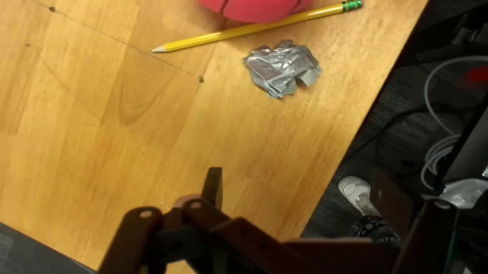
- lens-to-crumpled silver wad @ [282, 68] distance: 8.8 inches.
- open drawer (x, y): Open drawer not visible.
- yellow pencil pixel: [210, 36]
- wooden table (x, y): [152, 152]
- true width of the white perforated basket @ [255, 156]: Can't see any white perforated basket.
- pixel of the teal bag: No teal bag in this image.
